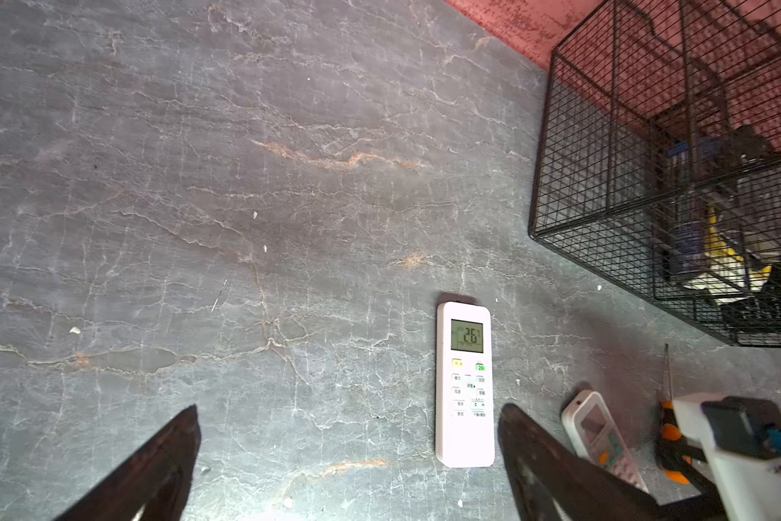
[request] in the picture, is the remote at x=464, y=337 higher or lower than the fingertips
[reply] Higher
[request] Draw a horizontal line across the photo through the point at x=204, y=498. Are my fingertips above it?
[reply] Yes
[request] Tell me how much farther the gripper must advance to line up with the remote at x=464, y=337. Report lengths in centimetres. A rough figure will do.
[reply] ~16 centimetres
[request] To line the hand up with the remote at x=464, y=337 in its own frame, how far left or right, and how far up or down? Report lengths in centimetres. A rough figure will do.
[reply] Right by 11 centimetres, down by 11 centimetres
